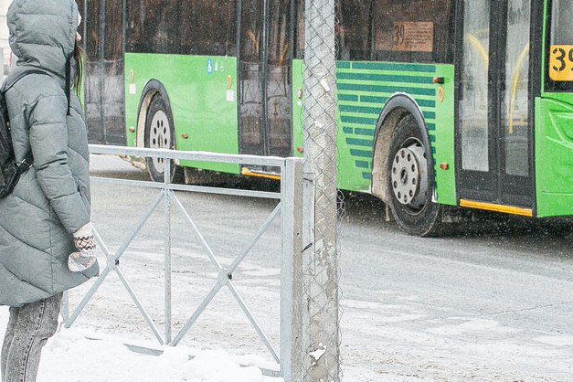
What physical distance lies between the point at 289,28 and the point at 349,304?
5.72 meters

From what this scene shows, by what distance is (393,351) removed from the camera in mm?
9620

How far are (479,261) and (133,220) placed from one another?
15.0 ft

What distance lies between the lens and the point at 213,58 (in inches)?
701

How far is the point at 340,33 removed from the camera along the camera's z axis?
1571 cm

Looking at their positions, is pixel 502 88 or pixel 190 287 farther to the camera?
pixel 502 88

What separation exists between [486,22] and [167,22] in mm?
5851

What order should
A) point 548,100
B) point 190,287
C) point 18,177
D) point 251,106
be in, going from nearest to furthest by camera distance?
point 18,177, point 190,287, point 548,100, point 251,106

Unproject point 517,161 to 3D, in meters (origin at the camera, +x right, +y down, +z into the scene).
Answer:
(1.74, -0.22, 13.30)

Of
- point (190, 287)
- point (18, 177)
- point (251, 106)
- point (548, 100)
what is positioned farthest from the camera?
point (251, 106)

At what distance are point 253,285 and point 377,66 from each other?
6.74 metres

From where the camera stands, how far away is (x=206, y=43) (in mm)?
17997

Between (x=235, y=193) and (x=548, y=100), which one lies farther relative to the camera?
(x=548, y=100)

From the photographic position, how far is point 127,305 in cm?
935

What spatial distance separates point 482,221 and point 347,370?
6.53 m

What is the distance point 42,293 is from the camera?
23.1 feet

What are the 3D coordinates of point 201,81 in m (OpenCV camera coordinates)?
(-0.86, -1.11, 18.09)

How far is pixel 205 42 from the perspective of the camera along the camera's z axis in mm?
18012

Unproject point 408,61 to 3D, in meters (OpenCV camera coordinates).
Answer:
(1.00, -1.07, 14.66)

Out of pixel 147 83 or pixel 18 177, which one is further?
pixel 147 83

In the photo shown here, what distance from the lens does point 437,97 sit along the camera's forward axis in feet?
46.8

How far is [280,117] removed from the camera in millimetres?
16644

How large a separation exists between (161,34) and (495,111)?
20.5 feet
